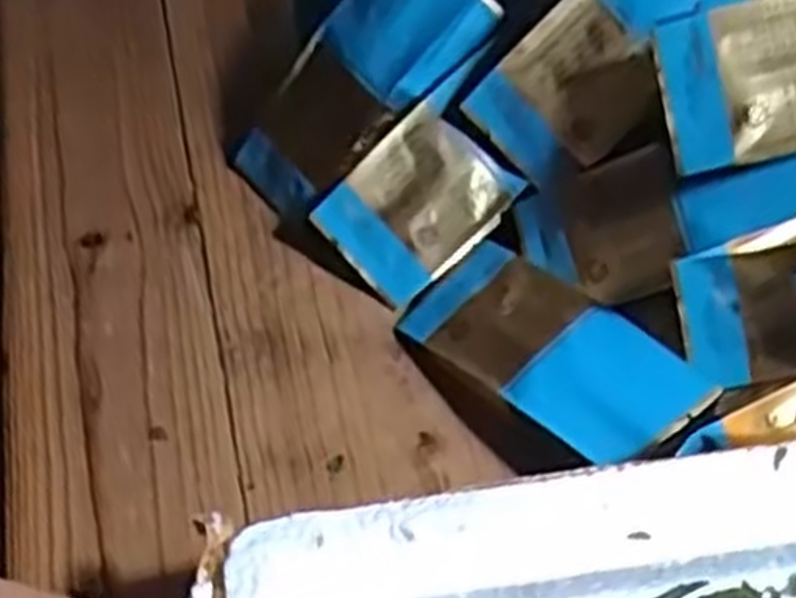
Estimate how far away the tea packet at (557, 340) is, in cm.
44.4
